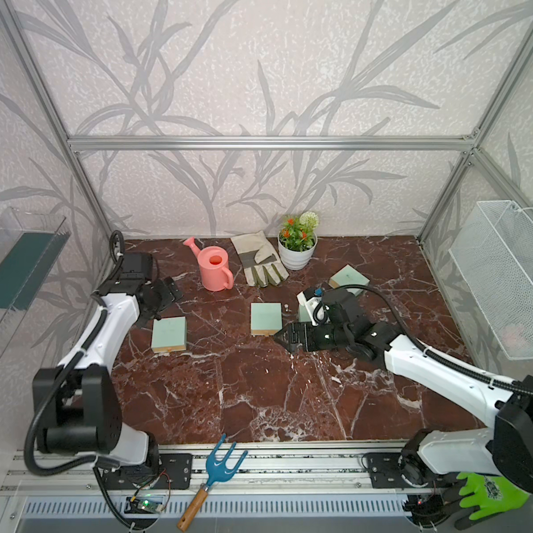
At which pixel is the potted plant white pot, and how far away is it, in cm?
(297, 238), 102.3 cm
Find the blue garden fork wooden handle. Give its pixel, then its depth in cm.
(216, 471), 75.6 cm
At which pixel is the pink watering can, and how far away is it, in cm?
(216, 275), 102.6 cm
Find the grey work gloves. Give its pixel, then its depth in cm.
(262, 265), 113.9 cm
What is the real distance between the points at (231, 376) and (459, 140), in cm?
95.0
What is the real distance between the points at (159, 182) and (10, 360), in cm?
64.7
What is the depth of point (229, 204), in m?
1.165
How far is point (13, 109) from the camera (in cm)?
77.7
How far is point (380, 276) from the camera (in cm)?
112.4
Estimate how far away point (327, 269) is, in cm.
114.5
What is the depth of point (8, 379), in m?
0.767
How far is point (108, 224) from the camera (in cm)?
119.8
